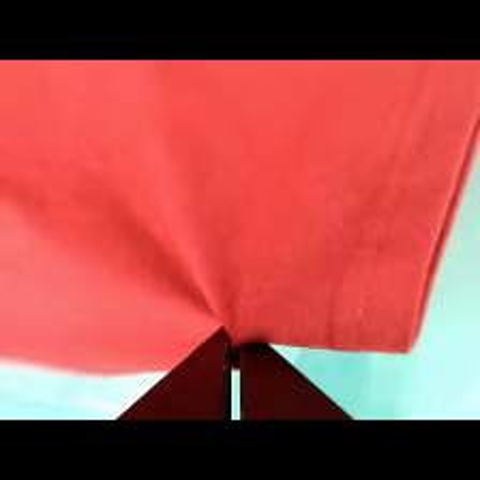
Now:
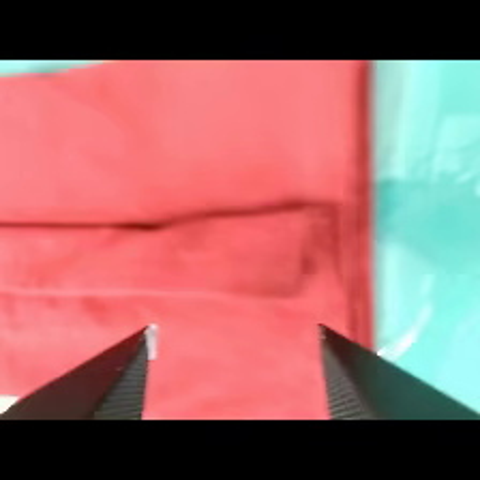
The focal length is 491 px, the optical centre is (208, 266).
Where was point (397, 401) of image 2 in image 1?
on the gripper
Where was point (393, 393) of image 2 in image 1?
on the gripper
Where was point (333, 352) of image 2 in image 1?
on the gripper
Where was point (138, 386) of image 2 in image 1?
on the gripper
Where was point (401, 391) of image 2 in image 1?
on the gripper
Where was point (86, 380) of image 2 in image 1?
on the gripper
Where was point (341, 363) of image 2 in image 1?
on the gripper
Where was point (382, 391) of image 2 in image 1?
on the gripper
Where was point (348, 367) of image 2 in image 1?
on the gripper
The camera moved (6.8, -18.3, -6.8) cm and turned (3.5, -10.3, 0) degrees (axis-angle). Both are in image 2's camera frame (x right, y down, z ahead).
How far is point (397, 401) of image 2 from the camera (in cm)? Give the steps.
Match in image 1: it moves with the camera, so can't triangulate
Estimated depth ~ 10.9 cm
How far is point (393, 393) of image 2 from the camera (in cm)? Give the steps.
Match in image 1: it moves with the camera, so can't triangulate
Estimated depth ~ 11.3 cm
